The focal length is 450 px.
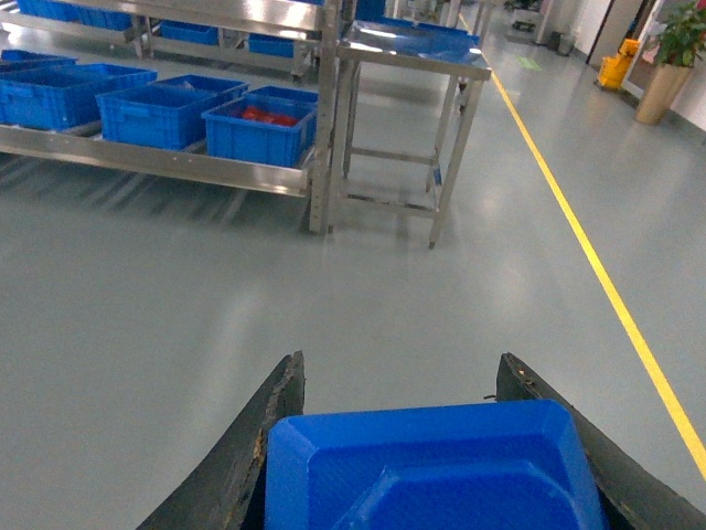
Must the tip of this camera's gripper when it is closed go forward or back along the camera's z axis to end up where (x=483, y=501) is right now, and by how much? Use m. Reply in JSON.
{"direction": "back", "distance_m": 0.042}

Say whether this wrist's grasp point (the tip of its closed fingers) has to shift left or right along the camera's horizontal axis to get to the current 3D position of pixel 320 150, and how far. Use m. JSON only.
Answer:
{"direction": "left", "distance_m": 0.176}

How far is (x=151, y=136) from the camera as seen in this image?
165.2cm

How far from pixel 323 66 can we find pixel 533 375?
163.7cm

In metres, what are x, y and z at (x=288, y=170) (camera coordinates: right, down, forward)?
(-0.280, -0.396, 1.663)

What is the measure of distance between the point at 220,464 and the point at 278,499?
0.48 inches

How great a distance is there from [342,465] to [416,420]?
13mm

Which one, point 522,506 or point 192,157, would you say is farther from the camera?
point 192,157

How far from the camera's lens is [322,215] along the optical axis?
2002 mm

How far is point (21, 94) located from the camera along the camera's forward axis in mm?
1629

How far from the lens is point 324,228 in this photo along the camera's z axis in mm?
2022

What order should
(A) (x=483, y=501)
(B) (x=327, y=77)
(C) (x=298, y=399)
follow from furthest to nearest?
(B) (x=327, y=77)
(C) (x=298, y=399)
(A) (x=483, y=501)

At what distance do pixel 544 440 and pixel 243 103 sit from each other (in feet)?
6.951

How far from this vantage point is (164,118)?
1.619m

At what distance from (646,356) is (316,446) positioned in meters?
1.918

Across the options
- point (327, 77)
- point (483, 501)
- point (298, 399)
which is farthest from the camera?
point (327, 77)

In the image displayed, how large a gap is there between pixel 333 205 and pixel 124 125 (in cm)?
85.0

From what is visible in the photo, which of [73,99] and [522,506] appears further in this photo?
[73,99]

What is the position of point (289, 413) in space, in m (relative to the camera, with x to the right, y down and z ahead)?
(-0.013, 0.023, 0.075)

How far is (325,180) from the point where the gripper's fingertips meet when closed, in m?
1.815

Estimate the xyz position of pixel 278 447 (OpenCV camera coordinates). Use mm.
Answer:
(-13, 26, 68)

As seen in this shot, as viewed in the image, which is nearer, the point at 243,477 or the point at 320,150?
the point at 243,477

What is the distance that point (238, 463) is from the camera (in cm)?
6.3

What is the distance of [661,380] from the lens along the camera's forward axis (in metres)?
1.551

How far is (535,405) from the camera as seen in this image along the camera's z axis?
73mm

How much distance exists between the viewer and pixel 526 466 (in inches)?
2.41

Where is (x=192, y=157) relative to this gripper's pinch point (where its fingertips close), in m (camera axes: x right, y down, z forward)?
(-0.639, -0.463, 1.540)
